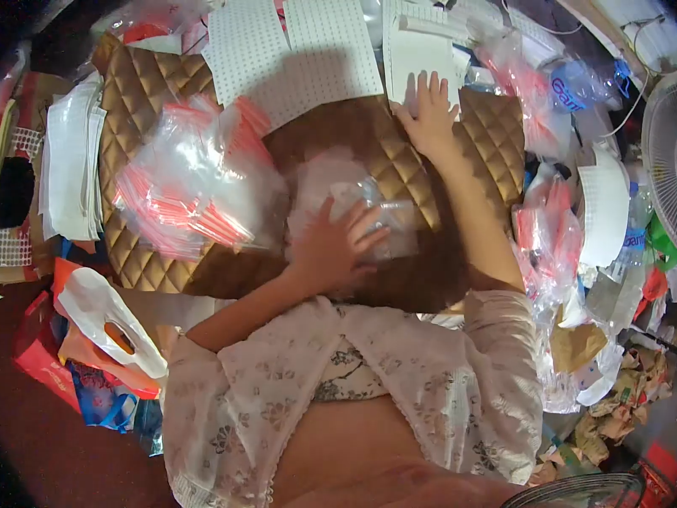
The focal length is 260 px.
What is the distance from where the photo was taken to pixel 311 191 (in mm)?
359

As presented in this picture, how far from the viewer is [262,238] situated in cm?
36.8

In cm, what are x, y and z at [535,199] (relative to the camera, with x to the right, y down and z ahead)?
(36.7, -10.5, 37.7)

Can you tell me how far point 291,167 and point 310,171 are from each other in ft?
0.093

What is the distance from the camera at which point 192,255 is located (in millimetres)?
361

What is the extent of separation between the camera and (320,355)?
23.2 centimetres

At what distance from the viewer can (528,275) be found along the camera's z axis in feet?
1.211

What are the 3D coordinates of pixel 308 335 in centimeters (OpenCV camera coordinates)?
(-3.1, 8.2, 25.6)

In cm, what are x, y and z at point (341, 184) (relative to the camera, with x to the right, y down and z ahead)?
(0.4, -9.9, 36.4)

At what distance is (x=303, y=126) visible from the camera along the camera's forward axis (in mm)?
355

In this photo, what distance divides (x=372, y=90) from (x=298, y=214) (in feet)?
0.770

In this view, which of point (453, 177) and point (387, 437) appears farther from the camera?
point (453, 177)

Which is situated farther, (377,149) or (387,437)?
(377,149)

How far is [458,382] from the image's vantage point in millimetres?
186

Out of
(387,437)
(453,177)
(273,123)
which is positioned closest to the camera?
(387,437)

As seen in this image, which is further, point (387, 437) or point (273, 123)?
point (273, 123)

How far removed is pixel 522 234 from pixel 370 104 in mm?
346

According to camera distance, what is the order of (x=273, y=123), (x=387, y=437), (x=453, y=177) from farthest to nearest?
(x=273, y=123) → (x=453, y=177) → (x=387, y=437)

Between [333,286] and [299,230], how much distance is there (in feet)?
0.298

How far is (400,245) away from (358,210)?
82mm

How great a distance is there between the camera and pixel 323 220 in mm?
359

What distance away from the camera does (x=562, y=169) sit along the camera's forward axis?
0.360 meters

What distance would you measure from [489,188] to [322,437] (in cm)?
44.7
